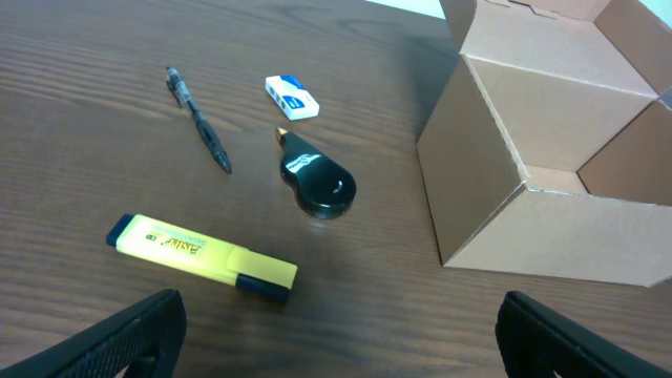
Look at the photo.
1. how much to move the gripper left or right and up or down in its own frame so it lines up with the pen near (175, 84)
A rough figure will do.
15 cm left and 2 cm up
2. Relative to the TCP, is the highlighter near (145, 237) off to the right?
no
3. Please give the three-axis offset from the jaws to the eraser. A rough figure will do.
4 cm left, 0 cm up and 25 cm forward
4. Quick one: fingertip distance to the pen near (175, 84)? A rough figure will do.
around 29 cm
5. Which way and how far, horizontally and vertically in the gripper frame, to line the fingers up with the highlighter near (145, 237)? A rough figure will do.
12 cm left and 4 cm down
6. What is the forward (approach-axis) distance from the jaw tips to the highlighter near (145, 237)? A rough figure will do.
around 10 cm
